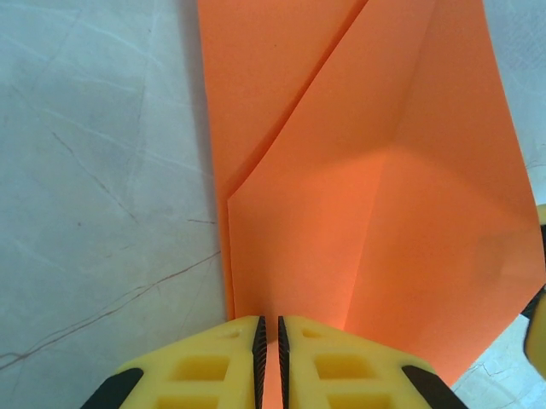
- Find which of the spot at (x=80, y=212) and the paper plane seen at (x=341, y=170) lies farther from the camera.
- the paper plane seen at (x=341, y=170)
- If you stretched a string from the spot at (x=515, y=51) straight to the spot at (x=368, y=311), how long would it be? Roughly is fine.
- about 5 inches
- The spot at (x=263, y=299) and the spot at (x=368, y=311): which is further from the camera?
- the spot at (x=368, y=311)
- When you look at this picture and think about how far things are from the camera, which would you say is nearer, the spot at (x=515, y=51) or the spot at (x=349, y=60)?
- the spot at (x=349, y=60)
